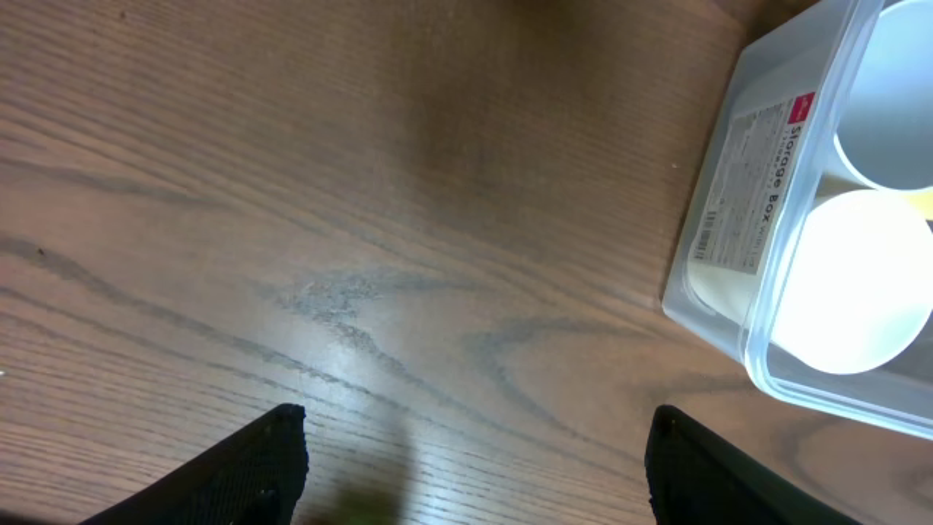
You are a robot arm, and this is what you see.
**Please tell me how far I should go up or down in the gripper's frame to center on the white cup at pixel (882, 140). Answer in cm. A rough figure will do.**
Move the gripper 3 centimeters up.

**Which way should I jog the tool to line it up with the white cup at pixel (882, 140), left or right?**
Right for the white cup at pixel (882, 140).

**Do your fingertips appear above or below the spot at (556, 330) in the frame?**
In the frame, the fingertips are below the spot at (556, 330).

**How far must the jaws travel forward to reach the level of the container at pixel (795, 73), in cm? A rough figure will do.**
It's 16 centimeters.

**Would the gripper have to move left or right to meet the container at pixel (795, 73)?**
The answer is right.

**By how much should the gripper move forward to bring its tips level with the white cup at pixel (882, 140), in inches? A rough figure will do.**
Something like 6 inches.

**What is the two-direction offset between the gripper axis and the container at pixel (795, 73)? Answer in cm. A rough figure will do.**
You'd move 15 centimeters right and 6 centimeters up.

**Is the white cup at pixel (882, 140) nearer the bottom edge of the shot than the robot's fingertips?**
No.

